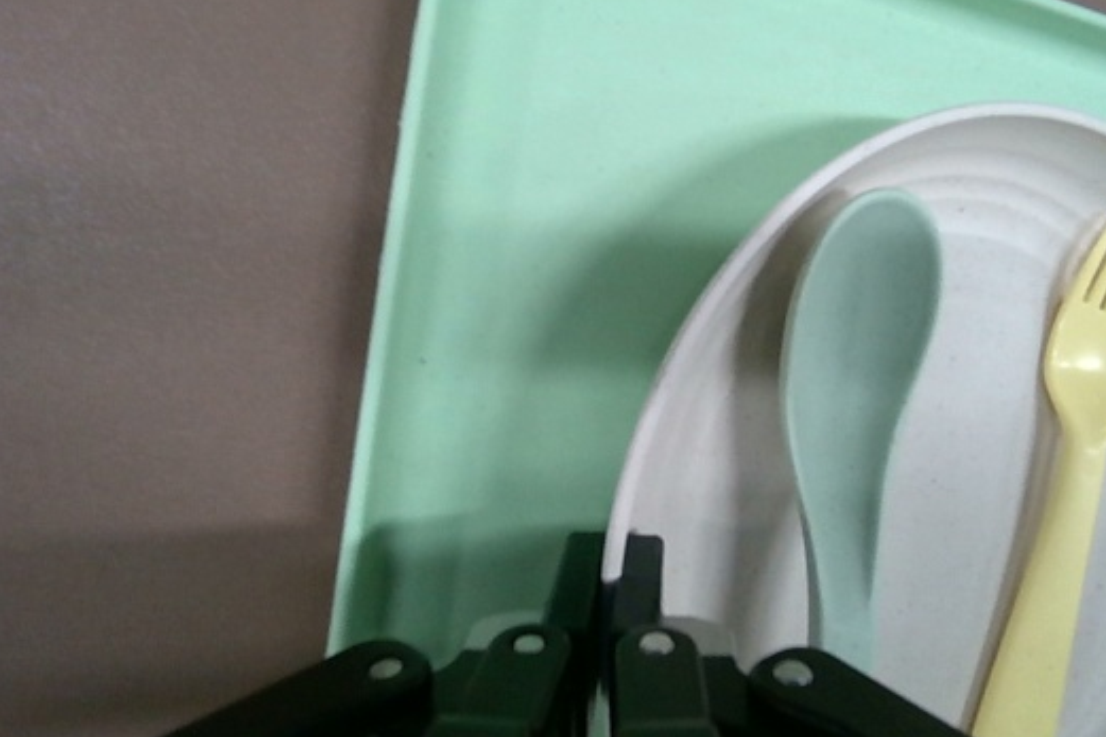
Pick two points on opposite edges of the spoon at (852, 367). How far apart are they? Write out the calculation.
True span ~ 7.8 cm
Opposite edges: (811, 590), (886, 191)
Span in pixels = sqrt((886 - 811)**2 + (590 - 191)**2) = 406 px
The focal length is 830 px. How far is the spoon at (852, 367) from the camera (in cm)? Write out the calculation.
Depth = focal length * true span / span in pixels = 830 * 7.8 / 406 = 15.9 cm
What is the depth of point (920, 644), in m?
0.185
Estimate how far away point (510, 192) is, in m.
0.165
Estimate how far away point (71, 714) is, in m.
0.149
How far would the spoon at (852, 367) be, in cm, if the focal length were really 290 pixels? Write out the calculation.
Depth = focal length * true span / span in pixels = 290 * 7.8 / 406 = 5.6 cm
